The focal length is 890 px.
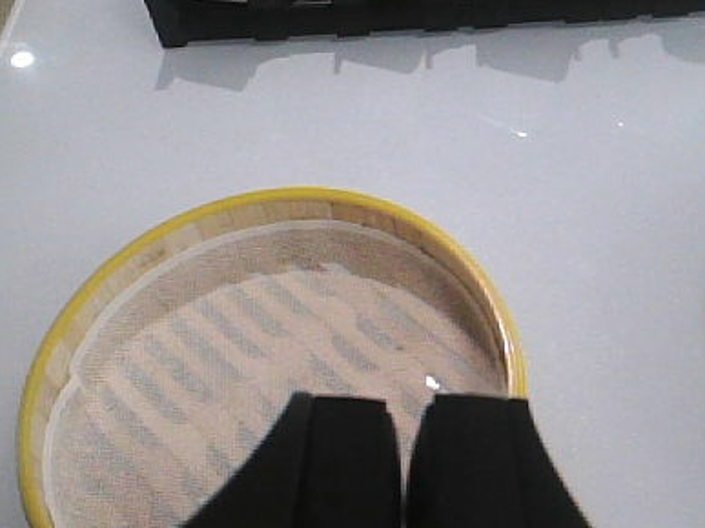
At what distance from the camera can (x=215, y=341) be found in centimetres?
45.7

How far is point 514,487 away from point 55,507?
1.093ft

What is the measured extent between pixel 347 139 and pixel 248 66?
0.335 ft

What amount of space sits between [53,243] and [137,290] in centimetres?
10.7

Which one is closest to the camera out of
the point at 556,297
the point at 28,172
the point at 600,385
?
the point at 600,385

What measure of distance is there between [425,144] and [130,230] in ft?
0.606

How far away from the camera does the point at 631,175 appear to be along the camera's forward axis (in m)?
0.510

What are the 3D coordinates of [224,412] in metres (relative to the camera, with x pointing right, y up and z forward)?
(-0.061, -0.071, 0.434)

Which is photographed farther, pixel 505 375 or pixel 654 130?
pixel 654 130

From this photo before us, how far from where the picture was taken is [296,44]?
2.037 feet

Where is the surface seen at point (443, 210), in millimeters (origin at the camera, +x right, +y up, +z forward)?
(53, 31, 517)

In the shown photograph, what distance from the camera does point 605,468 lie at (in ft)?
1.339

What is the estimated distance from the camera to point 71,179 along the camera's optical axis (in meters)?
0.571

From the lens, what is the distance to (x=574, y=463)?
412 mm

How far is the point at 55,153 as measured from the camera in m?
0.587

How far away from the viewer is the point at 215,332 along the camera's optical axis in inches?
18.13

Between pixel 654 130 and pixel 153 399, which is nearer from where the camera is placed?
pixel 153 399

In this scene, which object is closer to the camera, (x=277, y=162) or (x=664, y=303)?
(x=664, y=303)

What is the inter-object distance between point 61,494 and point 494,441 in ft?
1.107

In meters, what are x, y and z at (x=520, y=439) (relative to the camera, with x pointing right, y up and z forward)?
(0.020, -0.021, 0.105)

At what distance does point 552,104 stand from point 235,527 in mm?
504

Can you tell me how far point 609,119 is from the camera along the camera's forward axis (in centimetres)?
54.0

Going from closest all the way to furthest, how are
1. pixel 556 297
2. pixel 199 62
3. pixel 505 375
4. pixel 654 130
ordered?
pixel 505 375 < pixel 556 297 < pixel 654 130 < pixel 199 62
